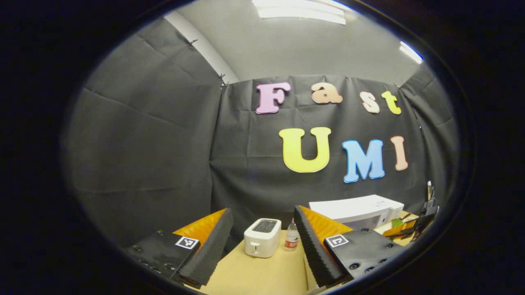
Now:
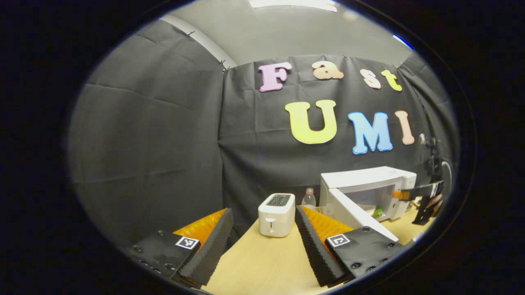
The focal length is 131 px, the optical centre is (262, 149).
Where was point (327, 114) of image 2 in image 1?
[321, 142]
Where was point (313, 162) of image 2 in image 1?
[302, 190]
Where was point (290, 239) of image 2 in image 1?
[274, 260]
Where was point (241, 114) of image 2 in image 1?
[234, 135]
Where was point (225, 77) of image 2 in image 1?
[223, 93]
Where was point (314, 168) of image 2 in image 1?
[303, 195]
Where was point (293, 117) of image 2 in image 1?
[286, 144]
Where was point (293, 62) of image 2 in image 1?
[293, 83]
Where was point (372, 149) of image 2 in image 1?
[363, 177]
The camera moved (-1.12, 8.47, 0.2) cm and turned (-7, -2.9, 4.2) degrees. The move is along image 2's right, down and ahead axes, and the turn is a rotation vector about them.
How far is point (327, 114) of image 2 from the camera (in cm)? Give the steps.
In image 1: (321, 142)
Lens distortion: too large to triangulate
Estimated depth ~ 78.8 cm
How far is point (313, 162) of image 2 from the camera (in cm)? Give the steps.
In image 1: (302, 190)
Lens distortion: too large to triangulate
Estimated depth ~ 78.0 cm
